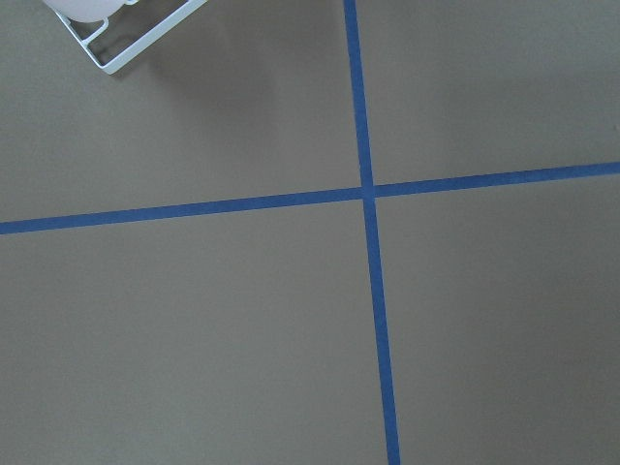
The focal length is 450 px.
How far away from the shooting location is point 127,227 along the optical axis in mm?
371

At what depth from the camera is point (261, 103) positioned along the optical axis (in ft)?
1.22

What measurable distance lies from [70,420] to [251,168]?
25.5 centimetres

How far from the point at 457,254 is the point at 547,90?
6.00 inches

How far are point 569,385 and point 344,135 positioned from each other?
0.27m

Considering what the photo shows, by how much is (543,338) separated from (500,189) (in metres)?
0.12

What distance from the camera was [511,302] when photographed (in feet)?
1.19

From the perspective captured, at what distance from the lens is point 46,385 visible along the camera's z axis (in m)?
0.37

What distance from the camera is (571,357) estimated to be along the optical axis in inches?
14.20

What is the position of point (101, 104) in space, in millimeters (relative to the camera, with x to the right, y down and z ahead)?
(-174, -109, 373)

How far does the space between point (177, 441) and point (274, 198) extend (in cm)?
21.3

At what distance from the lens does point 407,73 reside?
36.9 cm

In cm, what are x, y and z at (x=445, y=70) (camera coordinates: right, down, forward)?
(11.0, -13.5, 36.8)

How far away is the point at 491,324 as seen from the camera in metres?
0.36

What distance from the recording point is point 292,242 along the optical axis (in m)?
0.37

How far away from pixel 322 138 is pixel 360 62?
0.229 feet

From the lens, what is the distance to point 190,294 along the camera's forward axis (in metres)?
0.37

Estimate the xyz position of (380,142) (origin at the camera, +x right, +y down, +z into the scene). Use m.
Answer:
(0.057, -0.075, 0.368)
